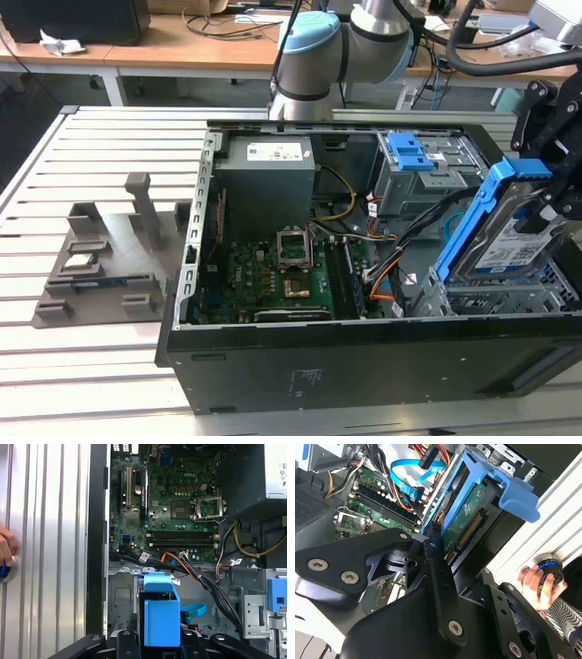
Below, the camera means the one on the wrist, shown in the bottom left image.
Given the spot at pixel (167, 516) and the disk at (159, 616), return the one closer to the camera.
the disk at (159, 616)
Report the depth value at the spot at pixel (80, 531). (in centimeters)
41.2 centimeters
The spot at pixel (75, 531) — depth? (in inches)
16.2 inches
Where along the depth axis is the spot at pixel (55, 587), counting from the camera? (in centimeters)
40.2 centimeters
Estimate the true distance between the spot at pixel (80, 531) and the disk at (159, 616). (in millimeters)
353 millimeters
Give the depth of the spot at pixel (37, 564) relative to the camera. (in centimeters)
40.4 centimeters
